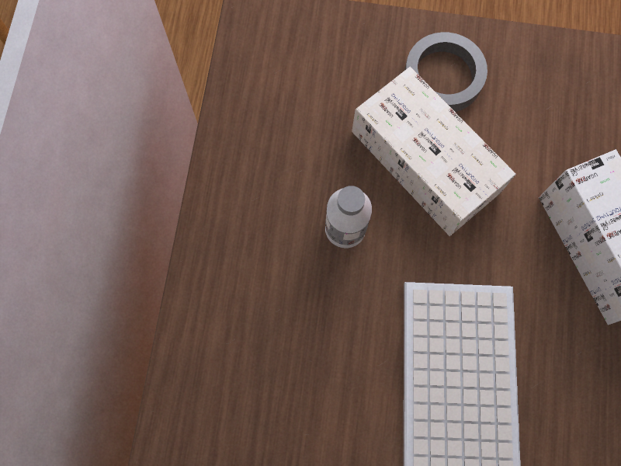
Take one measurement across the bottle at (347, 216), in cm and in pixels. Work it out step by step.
True size ≈ 4.7 cm
Opposite edges: (327, 211), (368, 221)
Size in pixels = √((368 − 327)² + (221 − 211)²) = 42 px
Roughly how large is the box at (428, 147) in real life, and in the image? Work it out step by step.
True size ≈ 18.8 cm
Opposite edges: (377, 92), (484, 206)
Size in pixels = √((484 − 377)² + (206 − 92)²) = 156 px
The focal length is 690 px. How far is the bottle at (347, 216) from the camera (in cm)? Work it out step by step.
Distance = focal length × true size ÷ size in pixels = 690 × 4.7 ÷ 42 = 77.2 cm
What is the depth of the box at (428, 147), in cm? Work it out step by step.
Distance = focal length × true size ÷ size in pixels = 690 × 18.8 ÷ 156 = 83.2 cm
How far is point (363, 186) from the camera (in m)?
0.88
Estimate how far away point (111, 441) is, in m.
1.14
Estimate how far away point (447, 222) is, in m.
0.83
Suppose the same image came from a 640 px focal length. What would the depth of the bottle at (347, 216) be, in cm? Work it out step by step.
Distance = focal length × true size ÷ size in pixels = 640 × 4.7 ÷ 42 = 71.6 cm
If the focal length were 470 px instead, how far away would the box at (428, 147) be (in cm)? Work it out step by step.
Distance = focal length × true size ÷ size in pixels = 470 × 18.8 ÷ 156 = 56.6 cm
